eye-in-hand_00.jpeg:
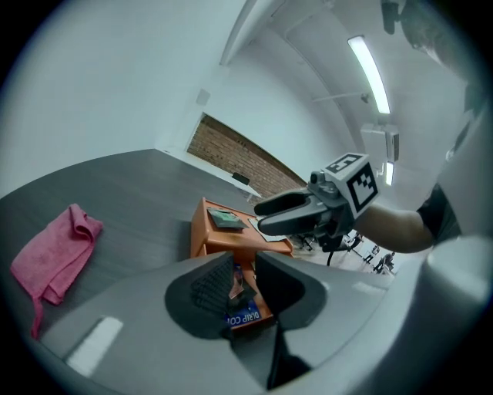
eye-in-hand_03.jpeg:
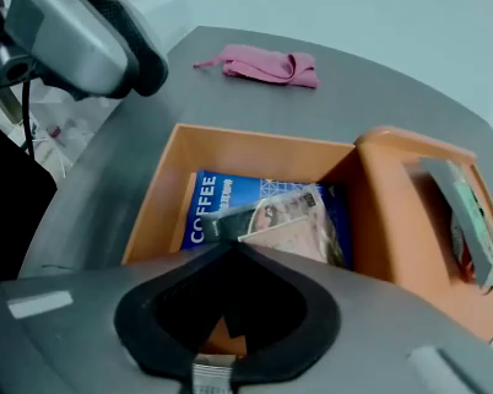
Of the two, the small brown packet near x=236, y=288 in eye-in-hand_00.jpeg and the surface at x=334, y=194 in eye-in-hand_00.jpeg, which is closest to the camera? the surface at x=334, y=194 in eye-in-hand_00.jpeg
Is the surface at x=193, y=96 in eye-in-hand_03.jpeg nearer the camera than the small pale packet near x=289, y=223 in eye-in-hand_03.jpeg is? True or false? false
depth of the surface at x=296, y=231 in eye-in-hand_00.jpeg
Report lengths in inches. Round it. 6 inches
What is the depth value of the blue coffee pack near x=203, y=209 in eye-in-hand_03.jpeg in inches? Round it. 5 inches
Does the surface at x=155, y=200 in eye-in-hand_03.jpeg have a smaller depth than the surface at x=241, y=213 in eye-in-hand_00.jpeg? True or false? true
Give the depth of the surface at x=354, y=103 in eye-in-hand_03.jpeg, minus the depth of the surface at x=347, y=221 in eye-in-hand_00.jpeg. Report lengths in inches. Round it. 5 inches
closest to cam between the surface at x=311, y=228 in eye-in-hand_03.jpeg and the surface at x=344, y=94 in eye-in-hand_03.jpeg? the surface at x=311, y=228 in eye-in-hand_03.jpeg
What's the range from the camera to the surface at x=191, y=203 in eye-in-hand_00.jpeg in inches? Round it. 15 inches
